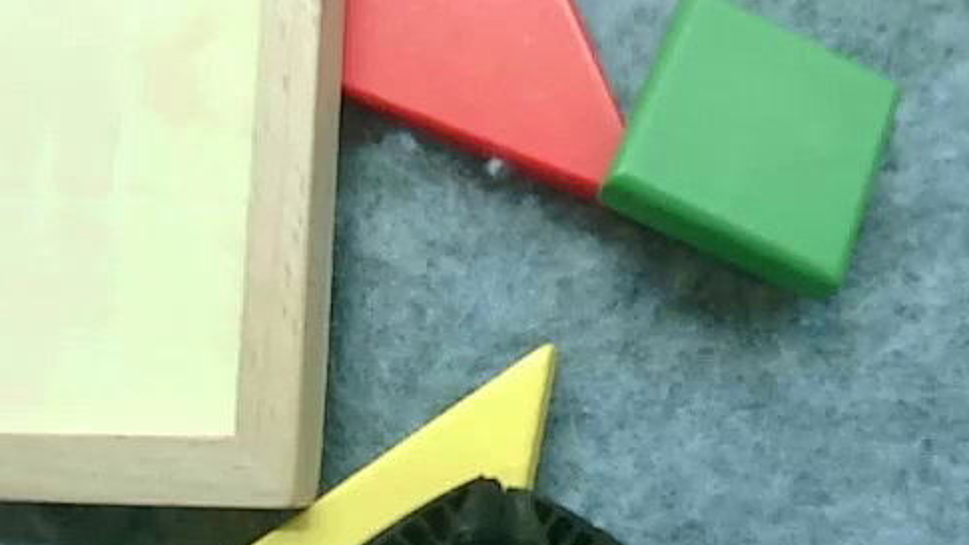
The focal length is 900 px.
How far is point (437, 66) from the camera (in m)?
0.139
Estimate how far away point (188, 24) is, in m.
0.142
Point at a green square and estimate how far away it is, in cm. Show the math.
Position in the image: (756, 136)
Edge pixels: (641, 94), (868, 193)
Size in pixels = sqrt((868 - 641)^2 + (193 - 94)^2) = 248 px
True size: about 3.4 cm
Depth = focal length * true size / size in pixels = 900 * 3.4 / 248 = 12.3 cm
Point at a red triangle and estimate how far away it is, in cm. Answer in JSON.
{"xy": [449, 18], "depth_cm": 14.1}
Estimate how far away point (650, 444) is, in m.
0.134
